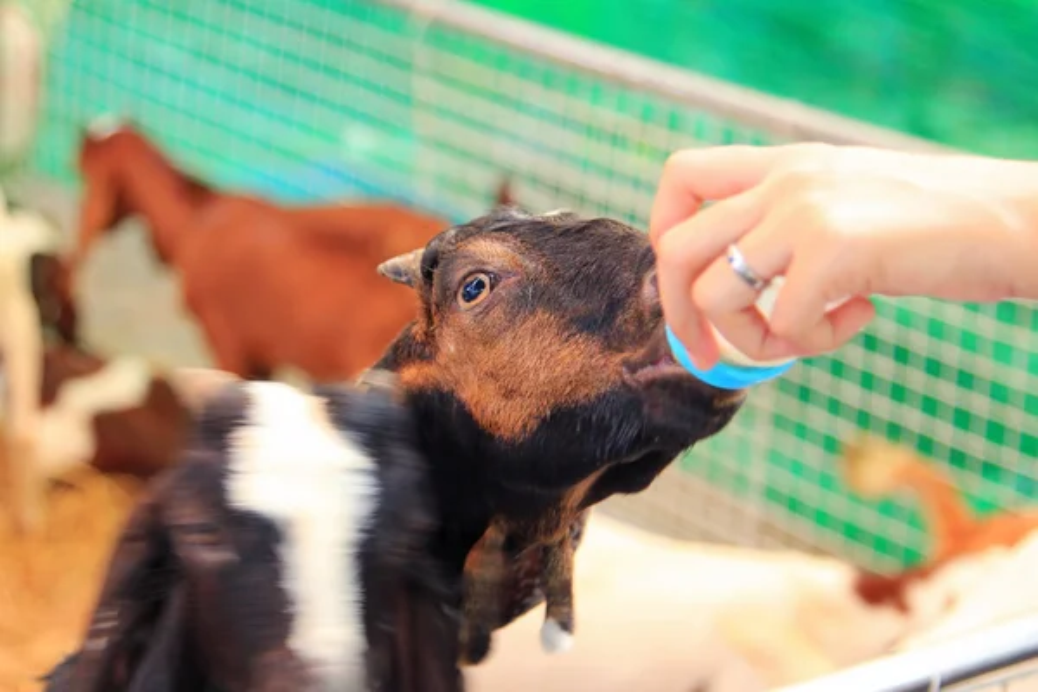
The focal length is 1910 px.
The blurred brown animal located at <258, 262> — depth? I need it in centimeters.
283.6 centimeters or so.
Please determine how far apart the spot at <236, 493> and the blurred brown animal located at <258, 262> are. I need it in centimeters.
It comes to 169.0 centimeters.
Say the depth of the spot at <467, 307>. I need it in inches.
Maybe 49.3 inches.
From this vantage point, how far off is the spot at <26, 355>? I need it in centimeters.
The camera is 255.5 centimeters from the spot at <26, 355>.
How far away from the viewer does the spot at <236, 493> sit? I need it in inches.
Approximately 46.2 inches.
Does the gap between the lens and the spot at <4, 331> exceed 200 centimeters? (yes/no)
Yes.
